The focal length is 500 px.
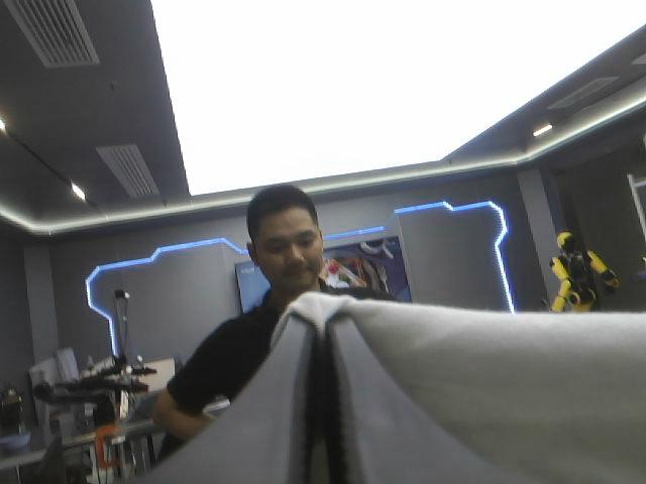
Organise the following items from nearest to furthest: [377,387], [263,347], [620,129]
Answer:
[377,387]
[263,347]
[620,129]

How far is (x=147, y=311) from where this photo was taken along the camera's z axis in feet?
17.064

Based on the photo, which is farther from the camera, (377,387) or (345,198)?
(345,198)

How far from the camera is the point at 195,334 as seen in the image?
514.9cm

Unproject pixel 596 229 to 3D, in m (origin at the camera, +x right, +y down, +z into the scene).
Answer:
(2.575, 0.113, 4.686)

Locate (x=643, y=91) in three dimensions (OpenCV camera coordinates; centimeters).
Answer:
(248.7, -96.9, 386.7)

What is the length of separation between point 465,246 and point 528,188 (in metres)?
0.990

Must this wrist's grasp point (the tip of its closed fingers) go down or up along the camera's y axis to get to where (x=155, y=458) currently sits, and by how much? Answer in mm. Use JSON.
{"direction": "down", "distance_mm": 1206}

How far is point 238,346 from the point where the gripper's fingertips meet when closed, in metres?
1.127

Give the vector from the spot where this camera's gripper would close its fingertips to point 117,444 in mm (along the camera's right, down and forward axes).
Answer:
(-985, 1080, 2344)

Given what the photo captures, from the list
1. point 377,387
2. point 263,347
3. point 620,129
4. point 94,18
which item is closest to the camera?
point 377,387

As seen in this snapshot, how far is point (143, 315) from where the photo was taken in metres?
5.190

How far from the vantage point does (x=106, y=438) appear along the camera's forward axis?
245.2 centimetres

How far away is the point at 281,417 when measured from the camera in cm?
7.4

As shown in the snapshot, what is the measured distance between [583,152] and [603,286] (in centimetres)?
147.2

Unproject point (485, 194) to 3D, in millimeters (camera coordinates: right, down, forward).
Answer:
(1836, -257, 5539)

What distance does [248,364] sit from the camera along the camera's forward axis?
117.1 cm

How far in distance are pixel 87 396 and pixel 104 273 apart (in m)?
2.790

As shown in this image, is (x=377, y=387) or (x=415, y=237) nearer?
(x=377, y=387)

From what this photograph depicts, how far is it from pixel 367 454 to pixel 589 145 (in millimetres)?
5371

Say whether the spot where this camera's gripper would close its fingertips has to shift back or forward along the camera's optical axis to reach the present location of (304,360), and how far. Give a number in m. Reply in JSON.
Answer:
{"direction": "back", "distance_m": 0.027}

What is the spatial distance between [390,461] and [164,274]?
218.35 inches

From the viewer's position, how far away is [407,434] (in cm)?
7.0

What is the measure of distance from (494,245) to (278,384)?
5.606 m

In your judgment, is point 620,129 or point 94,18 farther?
point 620,129

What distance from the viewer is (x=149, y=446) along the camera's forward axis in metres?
2.583

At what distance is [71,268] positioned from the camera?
5.279 meters
